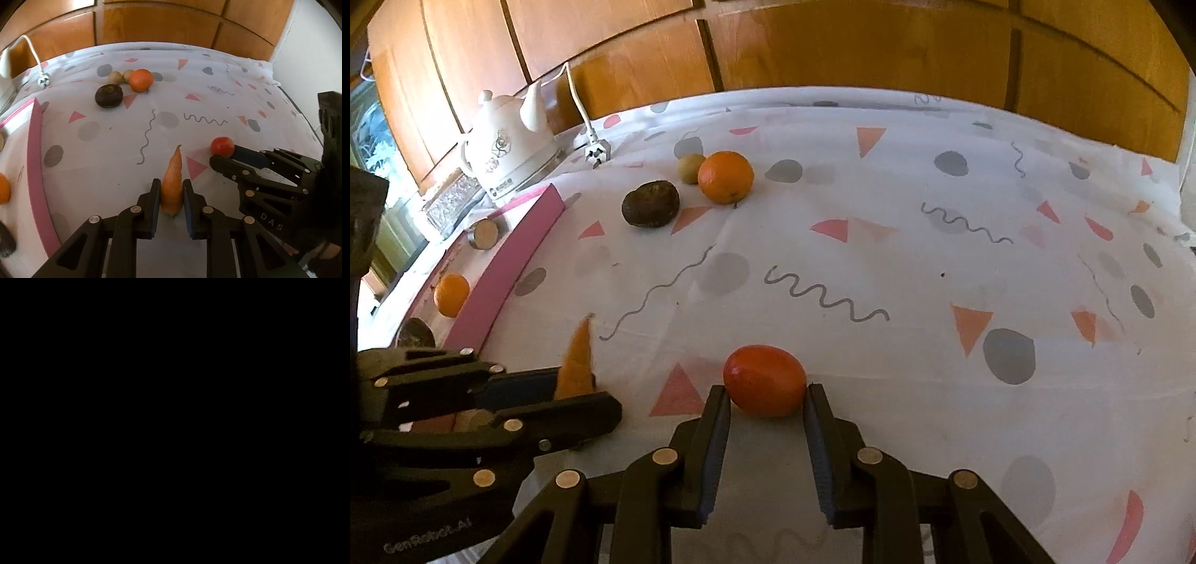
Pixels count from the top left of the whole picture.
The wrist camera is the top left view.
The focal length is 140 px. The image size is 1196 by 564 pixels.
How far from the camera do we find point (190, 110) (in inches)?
8.01

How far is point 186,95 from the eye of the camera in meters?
0.23

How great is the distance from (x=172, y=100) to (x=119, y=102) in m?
0.08

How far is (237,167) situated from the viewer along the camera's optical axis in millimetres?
117

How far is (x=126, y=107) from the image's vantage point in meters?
0.18

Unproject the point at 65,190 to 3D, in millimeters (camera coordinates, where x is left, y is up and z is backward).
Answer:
(105, -49, -98)

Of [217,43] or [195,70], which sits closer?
[195,70]

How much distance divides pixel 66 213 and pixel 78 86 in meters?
0.21

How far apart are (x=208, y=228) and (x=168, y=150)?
9.8cm

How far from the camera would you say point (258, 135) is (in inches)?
7.98

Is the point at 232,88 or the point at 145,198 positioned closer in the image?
the point at 145,198

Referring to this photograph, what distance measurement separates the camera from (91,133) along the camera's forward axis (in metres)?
0.14

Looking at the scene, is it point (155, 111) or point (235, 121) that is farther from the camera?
point (235, 121)

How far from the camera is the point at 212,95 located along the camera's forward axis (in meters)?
0.24

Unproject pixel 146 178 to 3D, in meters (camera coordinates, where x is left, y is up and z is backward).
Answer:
(0.024, -0.039, -0.126)

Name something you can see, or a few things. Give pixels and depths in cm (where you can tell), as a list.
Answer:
- carrot [172, 183]: 10.5 cm
- pink tray [35, 152]
- orange [141, 80]: 19.0 cm
- dark brown round fruit [109, 96]: 16.3 cm

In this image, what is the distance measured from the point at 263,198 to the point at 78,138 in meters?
0.19

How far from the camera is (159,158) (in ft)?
0.47
